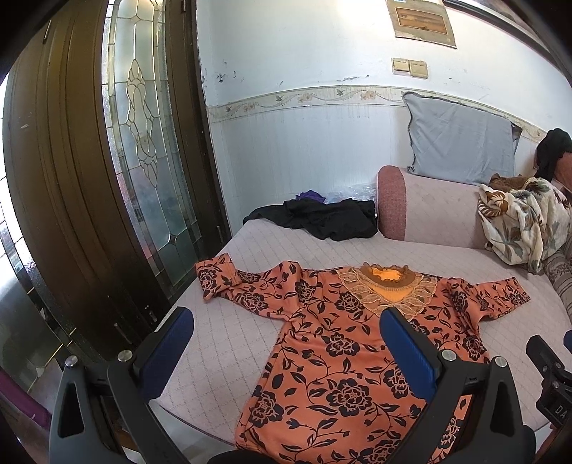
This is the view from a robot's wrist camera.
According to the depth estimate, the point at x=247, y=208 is 51.0 in from the camera.
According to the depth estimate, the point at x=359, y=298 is 19.3 in from the camera.
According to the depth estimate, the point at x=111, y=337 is 22.8 in from the camera.
